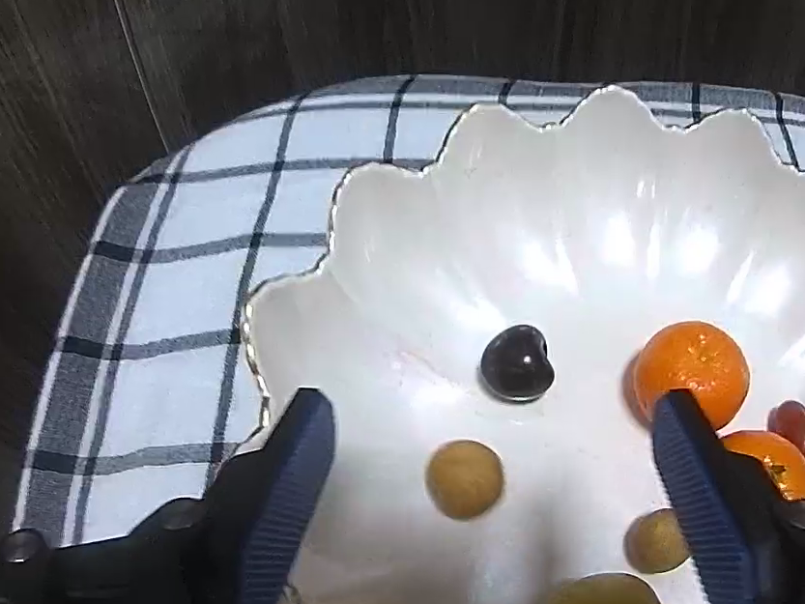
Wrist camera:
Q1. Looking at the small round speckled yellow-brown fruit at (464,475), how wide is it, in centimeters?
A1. 2.6

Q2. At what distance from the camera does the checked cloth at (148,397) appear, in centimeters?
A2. 21.7

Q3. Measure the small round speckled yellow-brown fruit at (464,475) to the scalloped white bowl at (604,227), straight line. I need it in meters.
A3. 0.128

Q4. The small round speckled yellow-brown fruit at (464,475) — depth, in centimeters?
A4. 18.9

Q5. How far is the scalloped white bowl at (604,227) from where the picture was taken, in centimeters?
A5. 26.4

